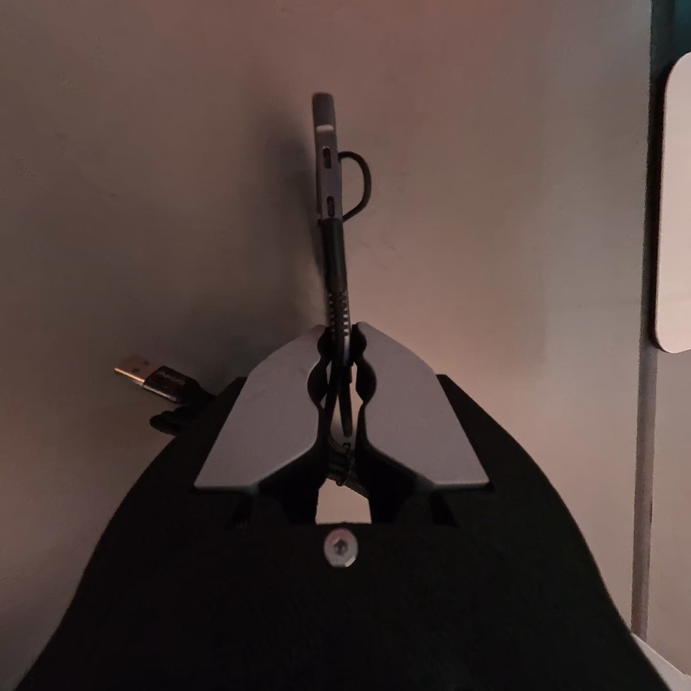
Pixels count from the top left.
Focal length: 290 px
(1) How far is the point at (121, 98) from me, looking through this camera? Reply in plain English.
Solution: About 4.9 inches.
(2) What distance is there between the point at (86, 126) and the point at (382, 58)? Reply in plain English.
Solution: About 5.7 inches.
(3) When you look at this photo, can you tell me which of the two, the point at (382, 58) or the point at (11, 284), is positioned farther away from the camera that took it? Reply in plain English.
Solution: The point at (382, 58), by depth.
